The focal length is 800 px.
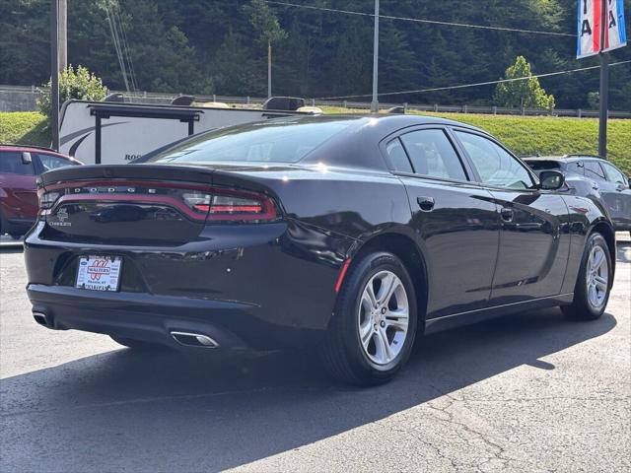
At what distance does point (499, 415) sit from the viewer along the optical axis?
4055 mm

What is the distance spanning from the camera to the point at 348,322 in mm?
4188

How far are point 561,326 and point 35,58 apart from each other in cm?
7164

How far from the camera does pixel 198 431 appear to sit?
12.2ft

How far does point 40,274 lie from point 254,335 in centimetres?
130

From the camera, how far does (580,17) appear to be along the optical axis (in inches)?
818

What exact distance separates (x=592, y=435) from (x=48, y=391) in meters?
2.84

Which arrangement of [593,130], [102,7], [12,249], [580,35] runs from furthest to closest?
1. [102,7]
2. [593,130]
3. [580,35]
4. [12,249]

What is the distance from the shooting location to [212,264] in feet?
12.5

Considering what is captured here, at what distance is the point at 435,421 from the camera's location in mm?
3945

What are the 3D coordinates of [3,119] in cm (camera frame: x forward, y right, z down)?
(3684, -1436, -538)

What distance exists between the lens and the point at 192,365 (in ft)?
16.4

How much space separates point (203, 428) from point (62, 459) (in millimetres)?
670

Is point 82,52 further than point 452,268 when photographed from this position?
Yes

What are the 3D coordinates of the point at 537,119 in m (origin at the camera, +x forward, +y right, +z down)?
(45.00, 12.50, -6.57)

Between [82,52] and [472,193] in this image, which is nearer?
[472,193]

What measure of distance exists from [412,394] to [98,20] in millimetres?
72787

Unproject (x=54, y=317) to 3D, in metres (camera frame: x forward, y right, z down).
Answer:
(4.24, -1.38, 0.43)

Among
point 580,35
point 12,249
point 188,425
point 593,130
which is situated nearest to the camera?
point 188,425

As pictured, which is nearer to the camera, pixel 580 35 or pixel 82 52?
pixel 580 35

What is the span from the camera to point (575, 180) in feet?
41.0

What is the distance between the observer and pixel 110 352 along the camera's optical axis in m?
5.36

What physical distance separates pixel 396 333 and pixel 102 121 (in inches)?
587
